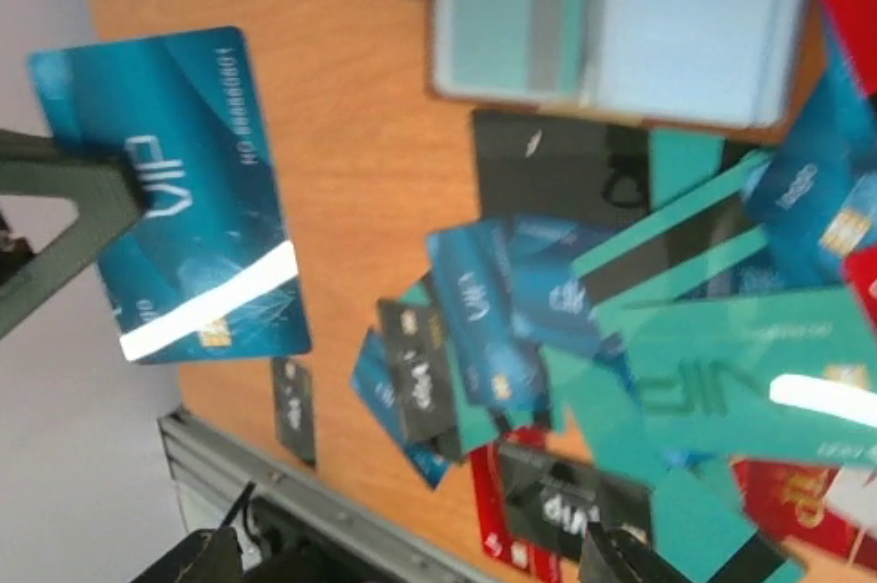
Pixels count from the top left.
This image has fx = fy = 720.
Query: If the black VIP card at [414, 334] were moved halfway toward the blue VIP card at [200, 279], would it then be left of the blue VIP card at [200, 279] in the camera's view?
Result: no
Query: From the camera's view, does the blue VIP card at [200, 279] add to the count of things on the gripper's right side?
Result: no
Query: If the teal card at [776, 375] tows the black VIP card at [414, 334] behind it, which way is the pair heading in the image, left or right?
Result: right
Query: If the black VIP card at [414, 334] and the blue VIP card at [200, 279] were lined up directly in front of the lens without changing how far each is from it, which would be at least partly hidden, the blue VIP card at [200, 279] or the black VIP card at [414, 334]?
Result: the black VIP card
